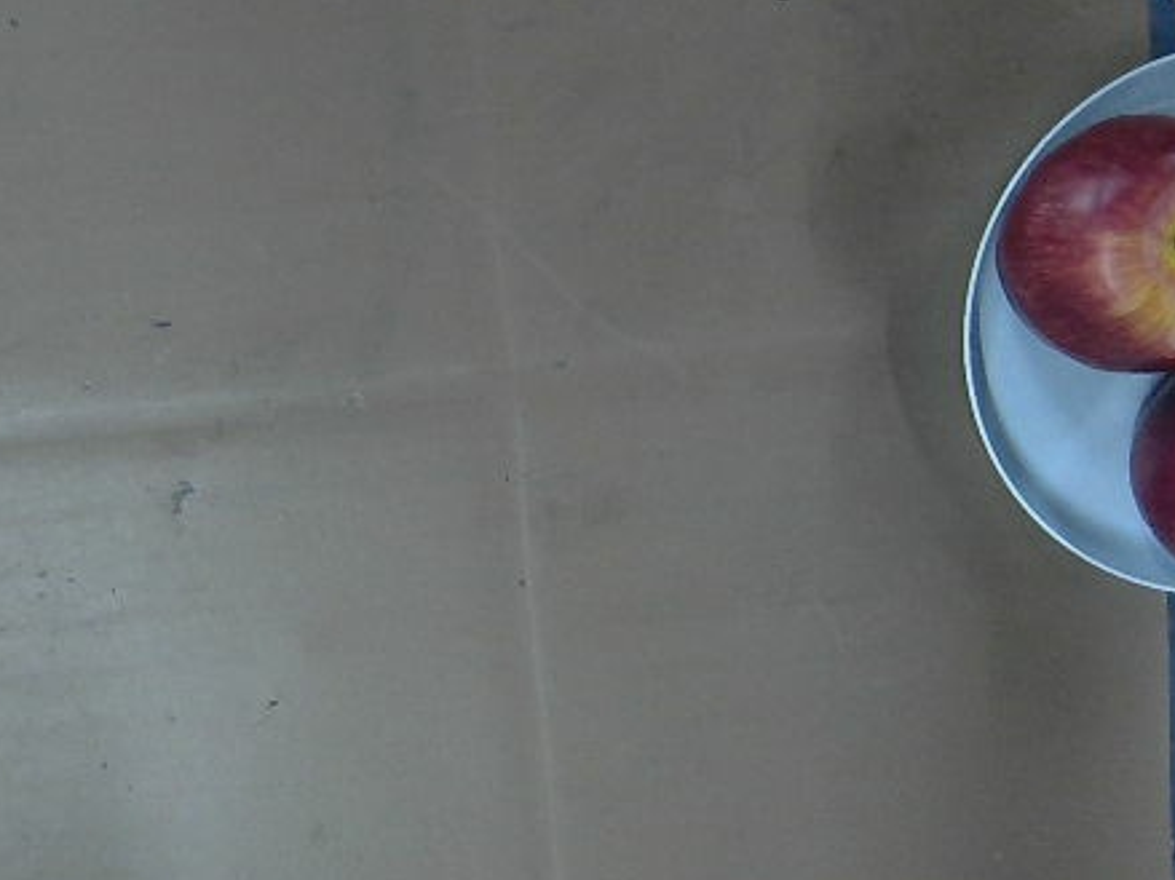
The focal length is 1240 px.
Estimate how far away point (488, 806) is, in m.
0.458
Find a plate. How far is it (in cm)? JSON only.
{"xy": [1055, 421], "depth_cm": 43.0}
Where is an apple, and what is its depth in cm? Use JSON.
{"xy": [1144, 228], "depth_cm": 35.8}
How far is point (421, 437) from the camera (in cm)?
44.0
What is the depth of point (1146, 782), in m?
0.455
